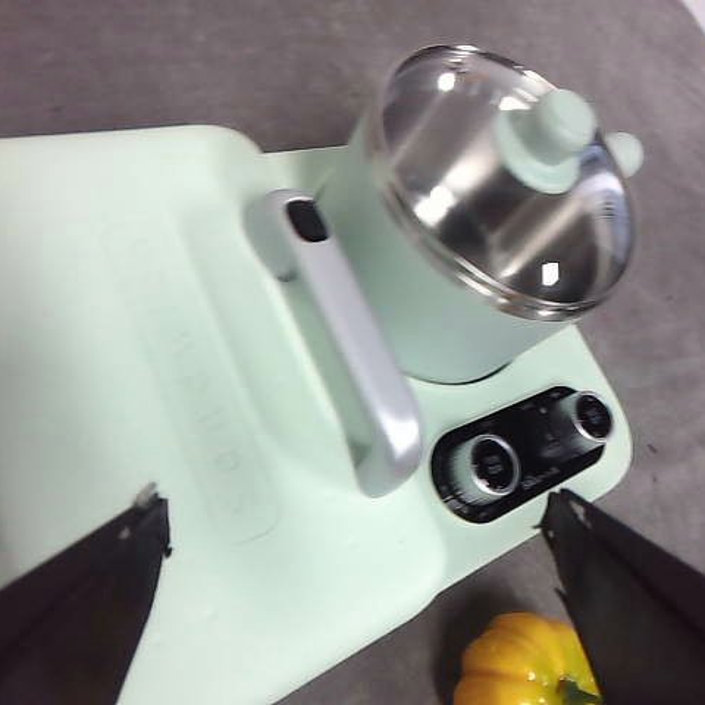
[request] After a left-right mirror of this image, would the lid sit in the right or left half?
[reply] left
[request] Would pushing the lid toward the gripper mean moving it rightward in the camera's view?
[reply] no
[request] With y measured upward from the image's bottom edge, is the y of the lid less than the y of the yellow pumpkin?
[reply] no
